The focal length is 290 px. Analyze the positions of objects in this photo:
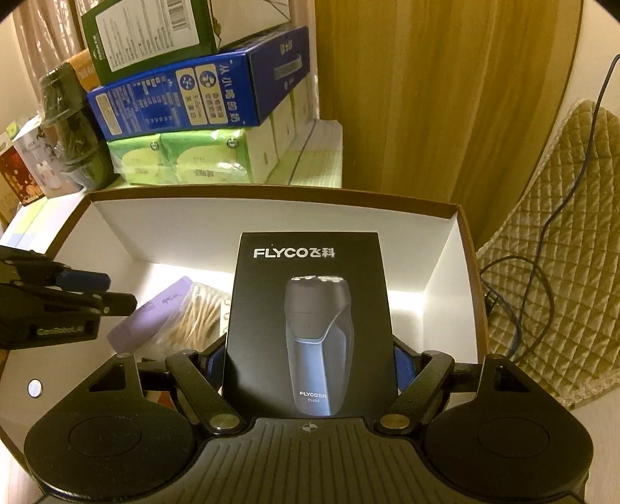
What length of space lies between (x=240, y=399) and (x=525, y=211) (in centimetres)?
59.4

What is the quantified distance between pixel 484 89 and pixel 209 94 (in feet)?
1.513

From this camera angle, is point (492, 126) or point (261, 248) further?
point (492, 126)

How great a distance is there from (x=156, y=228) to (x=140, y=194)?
1.63 inches

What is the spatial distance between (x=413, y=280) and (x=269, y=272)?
0.162m

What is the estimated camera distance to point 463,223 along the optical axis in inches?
6.63

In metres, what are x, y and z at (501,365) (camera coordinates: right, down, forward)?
(0.062, 0.031, 0.074)

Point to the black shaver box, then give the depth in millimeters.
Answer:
[310,322], 116 millimeters

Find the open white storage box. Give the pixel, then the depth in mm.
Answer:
(446, 248), 197 mm

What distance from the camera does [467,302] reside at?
14.8 centimetres

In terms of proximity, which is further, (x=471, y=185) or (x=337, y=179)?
(x=471, y=185)

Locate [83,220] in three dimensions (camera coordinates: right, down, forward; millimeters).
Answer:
(-226, -48, 223)

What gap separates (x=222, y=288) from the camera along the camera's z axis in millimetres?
284

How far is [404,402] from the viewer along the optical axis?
0.212 ft

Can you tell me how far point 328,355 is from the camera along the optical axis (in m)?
0.109

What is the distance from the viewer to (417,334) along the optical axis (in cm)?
24.0

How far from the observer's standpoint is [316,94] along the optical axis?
0.439 m

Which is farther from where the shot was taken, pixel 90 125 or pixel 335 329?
pixel 90 125

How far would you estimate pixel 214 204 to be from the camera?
8.39 inches
